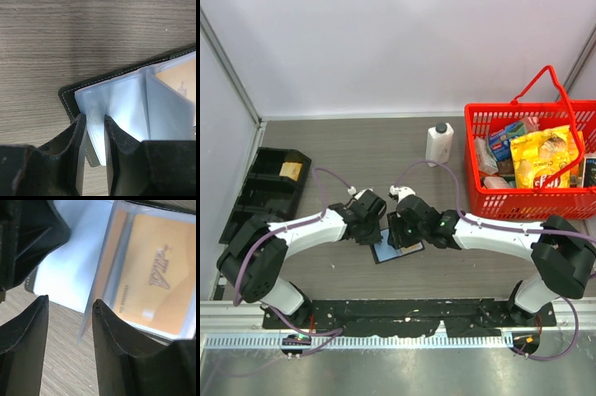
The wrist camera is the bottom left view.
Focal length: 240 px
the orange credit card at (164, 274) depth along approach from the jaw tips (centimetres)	3.2
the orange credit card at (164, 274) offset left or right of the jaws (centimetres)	right 7.0
